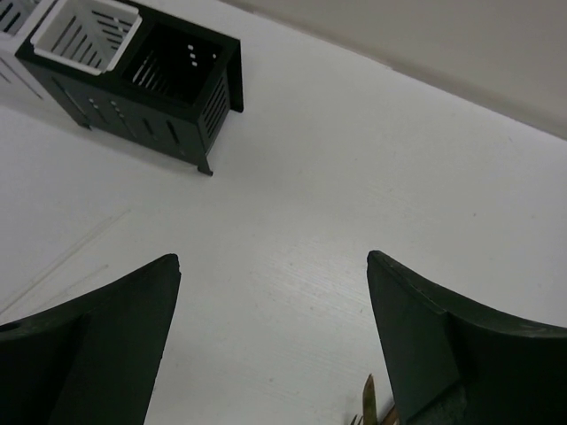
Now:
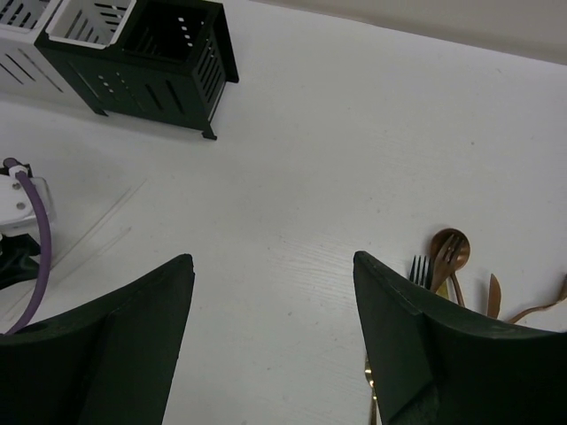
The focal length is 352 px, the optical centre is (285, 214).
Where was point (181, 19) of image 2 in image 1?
[190, 47]
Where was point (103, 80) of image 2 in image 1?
[93, 103]
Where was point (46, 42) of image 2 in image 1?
[30, 56]
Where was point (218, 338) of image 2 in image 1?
[193, 399]
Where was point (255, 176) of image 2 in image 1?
[250, 223]
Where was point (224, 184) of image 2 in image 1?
[216, 228]
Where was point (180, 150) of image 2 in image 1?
[171, 182]
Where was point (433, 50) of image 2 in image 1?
[448, 106]
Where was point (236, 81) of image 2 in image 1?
[241, 110]
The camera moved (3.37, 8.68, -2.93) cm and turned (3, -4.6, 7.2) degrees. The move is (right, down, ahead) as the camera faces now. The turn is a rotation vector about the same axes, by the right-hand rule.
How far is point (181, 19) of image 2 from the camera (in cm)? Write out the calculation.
In image 1: (190, 47)
Lens distortion: small
Without the rotation = (190, 47) rotated by (-3, 4.6, -7.2) degrees = (203, 83)
Shift in y = 83 - 19 = 64 px
Pixels from centre = 83 - 214 = -131 px
Depth = (focal length * move down - pixels from centre * move ahead) / shift = (352 * 8.68 - (-131) * (-2.93)) / 64 = (3055.36 - 383.83) / 64 = 2671.53 / 64 = 41.7 cm
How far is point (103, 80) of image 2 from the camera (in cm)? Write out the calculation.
In image 1: (93, 103)
Lens distortion: small
Without the rotation = (93, 103) rotated by (-3, 4.6, -7.2) degrees = (120, 149)
Shift in y = 149 - 80 = 69 px
Pixels from centre = 149 - 214 = -65 px
Depth = (focal length * move down - pixels from centre * move ahead) / shift = (352 * 8.68 - (-65) * (-2.93)) / 69 = (3055.36 - 190.45) / 69 = 2864.91 / 69 = 41.5 cm
